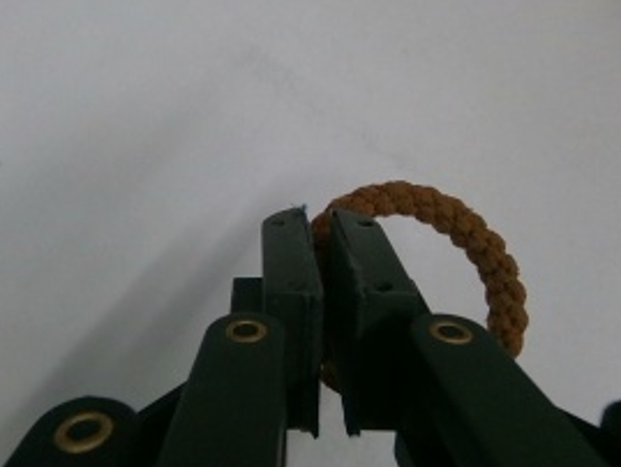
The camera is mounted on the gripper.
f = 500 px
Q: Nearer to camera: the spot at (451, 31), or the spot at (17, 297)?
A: The spot at (17, 297).
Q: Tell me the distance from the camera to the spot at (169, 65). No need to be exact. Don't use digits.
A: Nineteen centimetres.
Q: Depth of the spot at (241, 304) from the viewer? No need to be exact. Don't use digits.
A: Nine centimetres.
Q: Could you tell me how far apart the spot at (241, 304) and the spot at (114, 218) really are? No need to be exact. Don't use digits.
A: Nine centimetres.
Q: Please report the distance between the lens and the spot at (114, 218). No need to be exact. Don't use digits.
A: Sixteen centimetres.
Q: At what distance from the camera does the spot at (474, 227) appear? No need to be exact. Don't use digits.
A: Ten centimetres.
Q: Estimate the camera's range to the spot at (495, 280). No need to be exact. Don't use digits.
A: Ten centimetres.
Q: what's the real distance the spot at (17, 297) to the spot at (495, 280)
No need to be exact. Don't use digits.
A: Thirteen centimetres.
